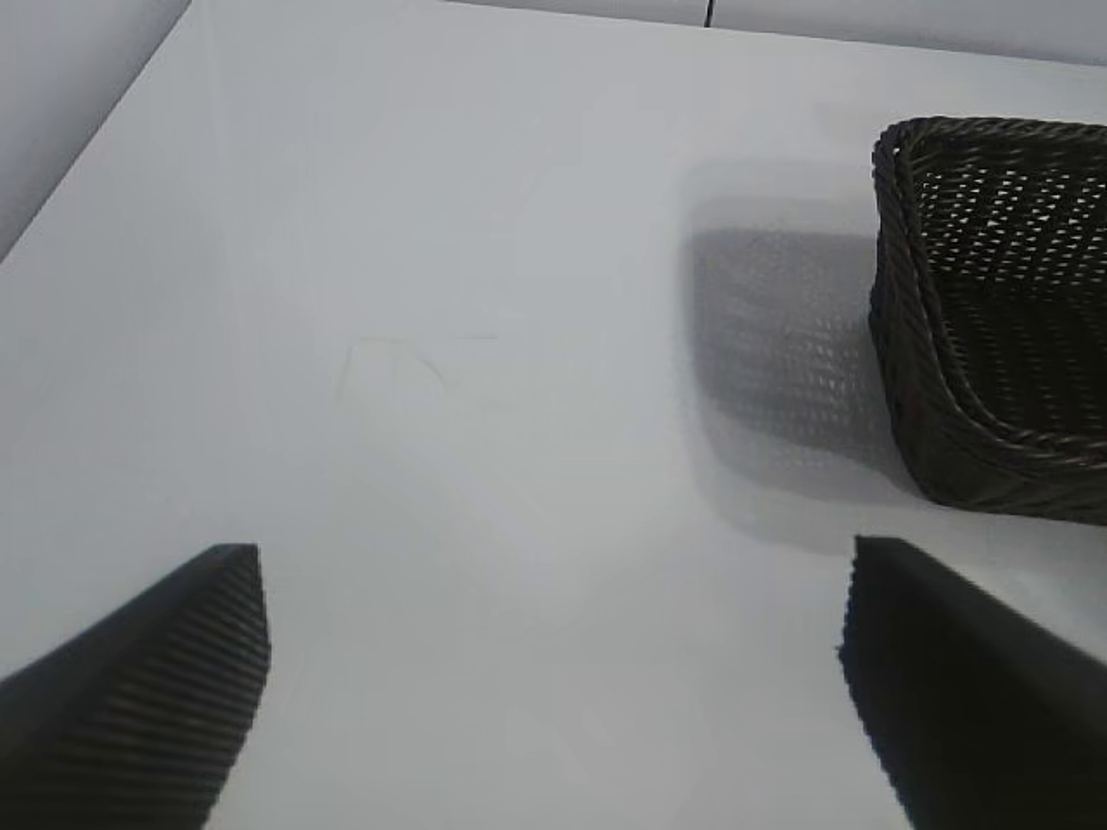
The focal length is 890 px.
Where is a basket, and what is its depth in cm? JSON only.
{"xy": [990, 293], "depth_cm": 49.5}
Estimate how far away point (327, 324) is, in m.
0.460
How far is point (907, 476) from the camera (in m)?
0.426
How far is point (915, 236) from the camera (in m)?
0.396
